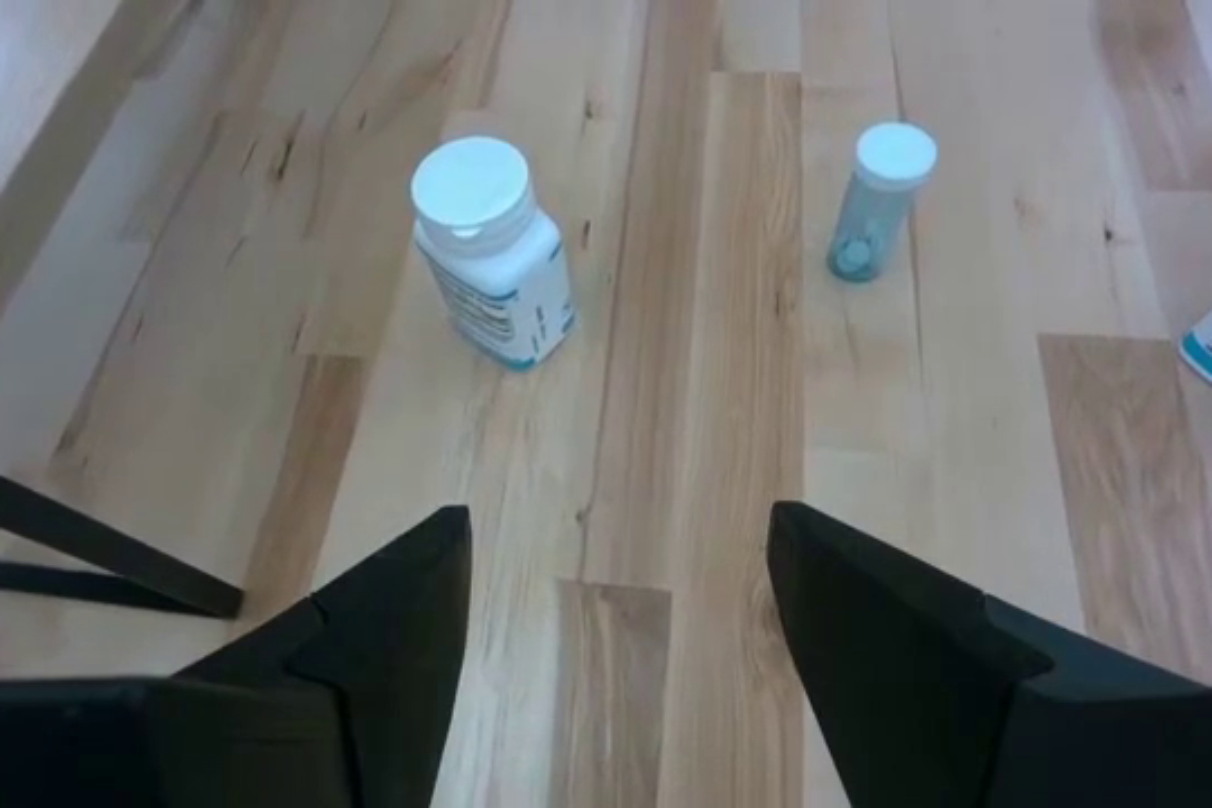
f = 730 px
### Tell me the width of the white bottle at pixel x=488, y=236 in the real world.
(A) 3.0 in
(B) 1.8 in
B

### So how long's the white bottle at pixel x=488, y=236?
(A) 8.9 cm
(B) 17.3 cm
A

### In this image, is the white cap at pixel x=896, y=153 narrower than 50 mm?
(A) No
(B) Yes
B

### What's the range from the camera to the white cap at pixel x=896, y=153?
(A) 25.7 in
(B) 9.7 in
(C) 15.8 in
B

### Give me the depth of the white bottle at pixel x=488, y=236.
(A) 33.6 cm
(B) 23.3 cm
B

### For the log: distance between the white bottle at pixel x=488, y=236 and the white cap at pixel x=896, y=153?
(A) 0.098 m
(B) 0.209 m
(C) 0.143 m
C

